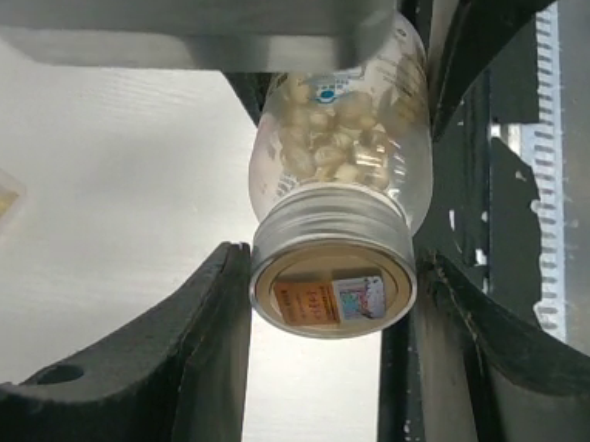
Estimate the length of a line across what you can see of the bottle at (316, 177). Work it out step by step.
Actual span ≈ 5.1 cm
Edges: (249, 178), (431, 176)
Span in pixels = √((431 - 249)² + (178 - 176)²) = 182 px
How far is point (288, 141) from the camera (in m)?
0.160
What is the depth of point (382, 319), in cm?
14.8
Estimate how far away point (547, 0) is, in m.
0.132
